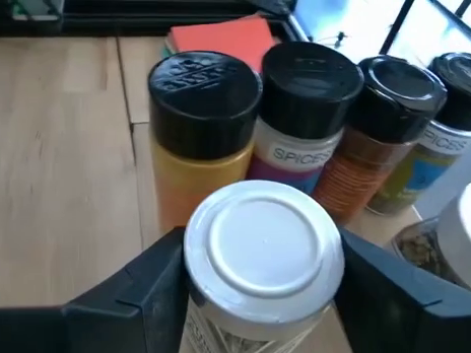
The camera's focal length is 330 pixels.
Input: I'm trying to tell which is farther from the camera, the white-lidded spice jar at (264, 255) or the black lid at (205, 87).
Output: The black lid.
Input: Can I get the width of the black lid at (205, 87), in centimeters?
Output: 3.9 cm.
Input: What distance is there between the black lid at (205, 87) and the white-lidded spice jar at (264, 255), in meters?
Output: 0.069 m.
